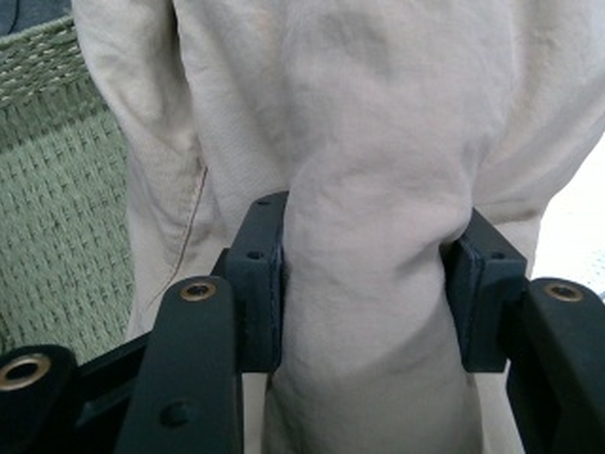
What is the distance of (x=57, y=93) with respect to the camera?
1.199 ft

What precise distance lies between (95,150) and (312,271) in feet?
1.08

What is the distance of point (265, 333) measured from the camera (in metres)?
0.08

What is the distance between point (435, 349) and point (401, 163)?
3.8cm

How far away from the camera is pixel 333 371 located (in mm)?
80

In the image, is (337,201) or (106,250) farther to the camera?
(106,250)

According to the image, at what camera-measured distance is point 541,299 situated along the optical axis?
0.227 ft

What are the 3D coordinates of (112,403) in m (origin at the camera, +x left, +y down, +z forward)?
(0.029, 0.027, 0.065)

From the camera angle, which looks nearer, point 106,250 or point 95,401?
point 95,401

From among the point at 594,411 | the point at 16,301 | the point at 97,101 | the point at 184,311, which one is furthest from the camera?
the point at 97,101

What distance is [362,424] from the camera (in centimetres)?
7.9

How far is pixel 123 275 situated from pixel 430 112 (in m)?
0.30

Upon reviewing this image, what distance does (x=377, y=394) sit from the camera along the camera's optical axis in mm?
79

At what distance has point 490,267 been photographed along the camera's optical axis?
77 millimetres

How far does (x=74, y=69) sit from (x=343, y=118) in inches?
13.98

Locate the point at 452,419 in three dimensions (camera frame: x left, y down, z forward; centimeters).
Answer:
(-3.1, 3.9, 8.1)

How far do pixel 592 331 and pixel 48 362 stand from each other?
83 mm

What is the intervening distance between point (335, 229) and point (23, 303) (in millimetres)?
331

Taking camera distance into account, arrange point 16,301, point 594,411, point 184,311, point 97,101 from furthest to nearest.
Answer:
point 97,101 > point 16,301 > point 184,311 > point 594,411

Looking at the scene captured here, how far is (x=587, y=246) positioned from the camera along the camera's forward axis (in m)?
0.32

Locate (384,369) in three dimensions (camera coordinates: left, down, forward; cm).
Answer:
(-1.6, 2.8, 7.9)

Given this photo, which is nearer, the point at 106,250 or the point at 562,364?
the point at 562,364

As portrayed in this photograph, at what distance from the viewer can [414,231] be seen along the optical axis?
3.22 inches
